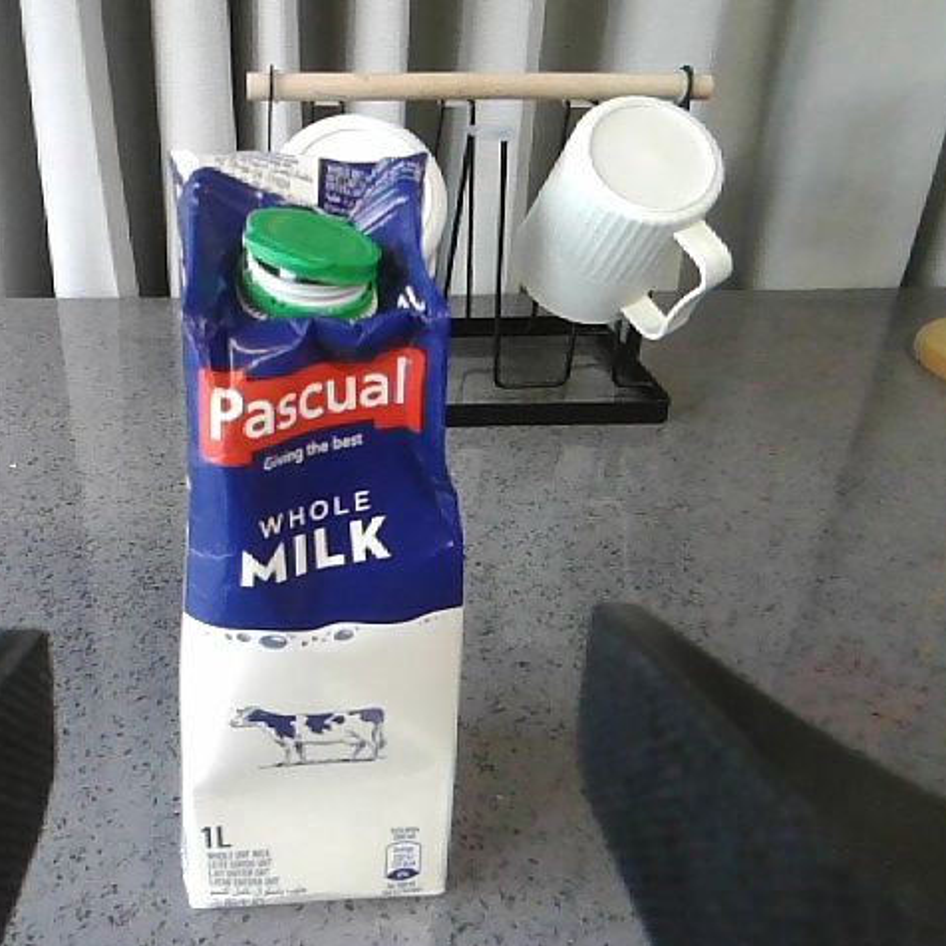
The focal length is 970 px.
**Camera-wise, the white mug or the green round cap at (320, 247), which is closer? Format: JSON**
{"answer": "green round cap"}

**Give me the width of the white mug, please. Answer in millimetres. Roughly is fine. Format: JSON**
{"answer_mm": 98}

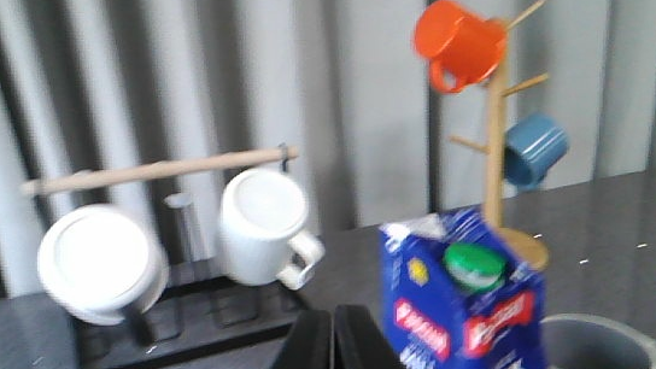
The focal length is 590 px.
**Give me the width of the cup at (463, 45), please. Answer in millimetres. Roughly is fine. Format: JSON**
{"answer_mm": 89}

